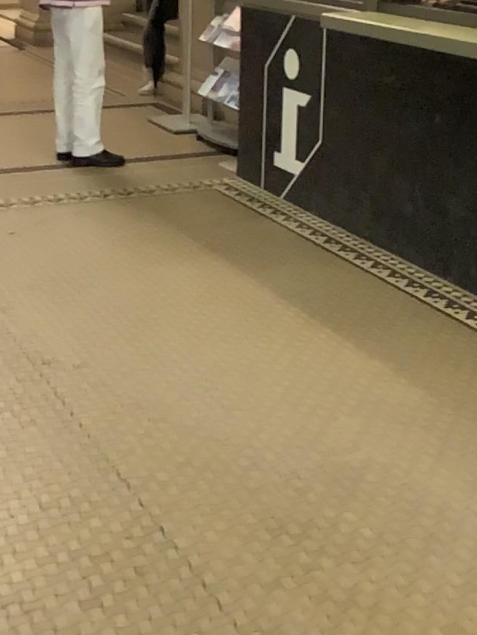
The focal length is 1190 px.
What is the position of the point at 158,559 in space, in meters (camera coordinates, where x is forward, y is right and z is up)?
(2.78, -0.19, -0.55)

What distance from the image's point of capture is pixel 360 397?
369 cm

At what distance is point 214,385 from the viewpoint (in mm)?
3733

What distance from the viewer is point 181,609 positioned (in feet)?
8.54

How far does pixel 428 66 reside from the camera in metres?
4.65

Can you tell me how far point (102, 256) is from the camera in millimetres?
4876

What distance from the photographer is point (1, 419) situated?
344 centimetres

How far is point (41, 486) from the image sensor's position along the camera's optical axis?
3.08 m

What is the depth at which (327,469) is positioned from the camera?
10.6 ft

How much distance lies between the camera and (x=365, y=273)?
483cm
